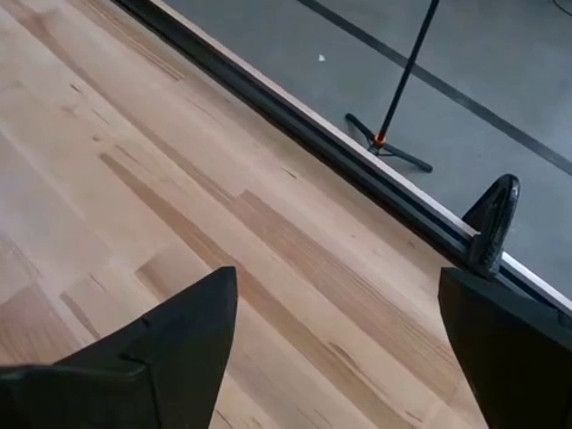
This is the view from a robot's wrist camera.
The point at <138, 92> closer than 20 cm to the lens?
No.
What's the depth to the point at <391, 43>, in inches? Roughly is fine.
About 76 in.
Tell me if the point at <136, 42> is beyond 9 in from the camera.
Yes.
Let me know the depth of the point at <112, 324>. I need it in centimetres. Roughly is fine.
About 28 cm.
